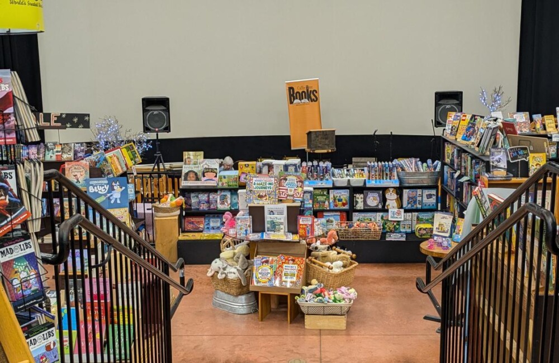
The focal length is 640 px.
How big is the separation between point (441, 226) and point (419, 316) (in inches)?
40.2

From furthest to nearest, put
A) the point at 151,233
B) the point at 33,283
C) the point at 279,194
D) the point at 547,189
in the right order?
the point at 151,233 > the point at 279,194 > the point at 547,189 > the point at 33,283

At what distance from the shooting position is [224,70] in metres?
11.1

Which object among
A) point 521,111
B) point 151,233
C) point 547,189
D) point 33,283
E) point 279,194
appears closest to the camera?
point 33,283

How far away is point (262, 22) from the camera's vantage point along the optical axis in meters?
11.0

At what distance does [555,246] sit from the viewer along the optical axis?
2.22 metres

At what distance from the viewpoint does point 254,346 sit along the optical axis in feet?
18.8

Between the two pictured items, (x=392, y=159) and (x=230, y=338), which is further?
(x=392, y=159)

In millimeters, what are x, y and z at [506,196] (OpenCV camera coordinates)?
(1825, 119, 5184)

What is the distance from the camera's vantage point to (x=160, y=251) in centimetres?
812

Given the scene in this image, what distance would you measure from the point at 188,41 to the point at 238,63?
37.5 inches

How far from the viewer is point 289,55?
11047 millimetres

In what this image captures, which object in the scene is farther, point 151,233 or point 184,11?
point 184,11

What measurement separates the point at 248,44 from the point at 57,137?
3792 millimetres

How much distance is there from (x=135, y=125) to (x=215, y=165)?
3455 millimetres

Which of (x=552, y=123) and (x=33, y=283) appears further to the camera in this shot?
(x=552, y=123)

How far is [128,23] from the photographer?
36.3 feet

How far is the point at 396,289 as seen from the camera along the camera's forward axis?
7.14 metres

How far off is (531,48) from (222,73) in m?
5.08

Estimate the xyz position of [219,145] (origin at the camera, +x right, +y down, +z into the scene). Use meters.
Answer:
(-1.04, -0.63, 11.21)

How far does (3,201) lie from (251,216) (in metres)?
3.99

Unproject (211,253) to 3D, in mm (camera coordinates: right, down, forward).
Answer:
(-861, 910, 8094)

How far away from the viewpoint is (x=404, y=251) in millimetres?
8055
